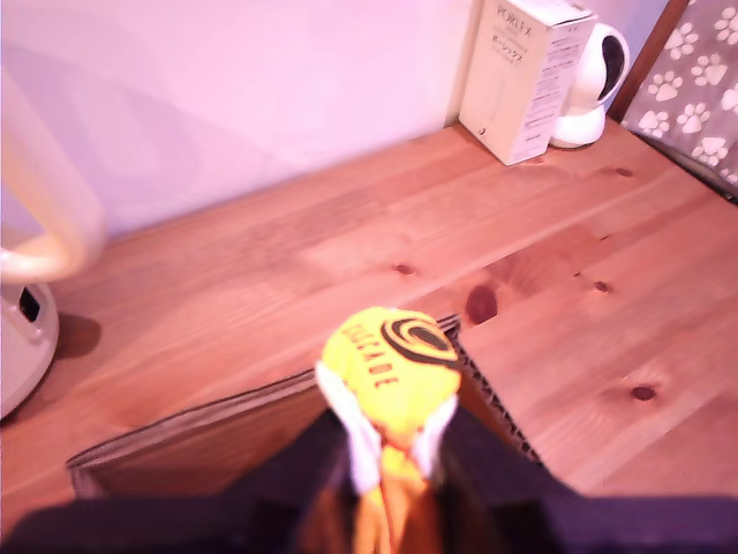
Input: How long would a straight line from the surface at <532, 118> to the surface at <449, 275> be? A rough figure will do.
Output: 19 cm
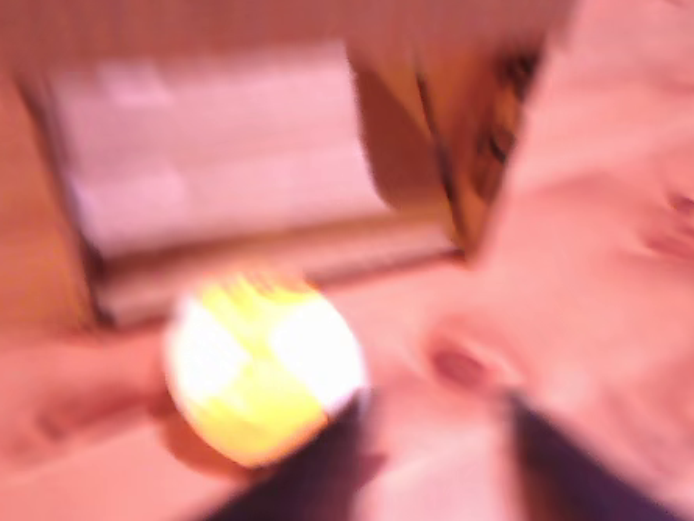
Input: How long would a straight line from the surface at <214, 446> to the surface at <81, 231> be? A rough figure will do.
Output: 8 cm
